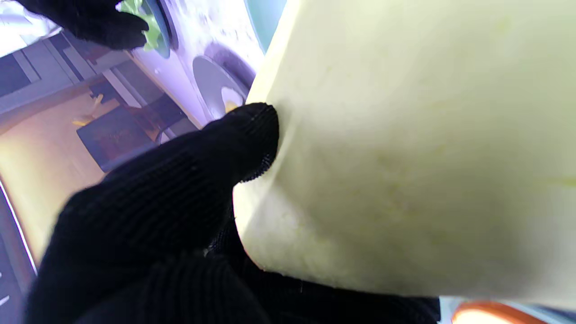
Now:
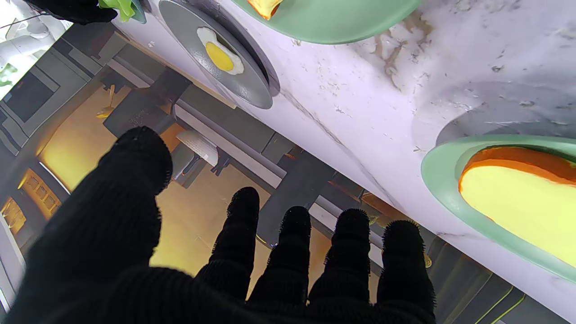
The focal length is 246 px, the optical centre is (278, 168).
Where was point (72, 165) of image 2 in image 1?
[21, 168]
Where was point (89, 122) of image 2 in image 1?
[61, 126]
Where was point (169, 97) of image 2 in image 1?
[158, 124]
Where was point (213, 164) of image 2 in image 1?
hidden
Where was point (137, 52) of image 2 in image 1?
[138, 71]
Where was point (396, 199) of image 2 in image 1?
hidden
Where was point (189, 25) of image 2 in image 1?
[217, 82]
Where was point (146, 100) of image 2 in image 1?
[133, 120]
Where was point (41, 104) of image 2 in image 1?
[12, 91]
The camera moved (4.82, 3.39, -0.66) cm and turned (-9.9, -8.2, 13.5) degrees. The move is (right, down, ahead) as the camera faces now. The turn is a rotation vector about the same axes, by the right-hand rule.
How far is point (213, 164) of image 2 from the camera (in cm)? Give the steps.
In image 1: hidden, so can't triangulate
Depth ~ 63.2 cm
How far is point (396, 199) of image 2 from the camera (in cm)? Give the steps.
In image 1: hidden, so can't triangulate
Depth ~ 40.0 cm
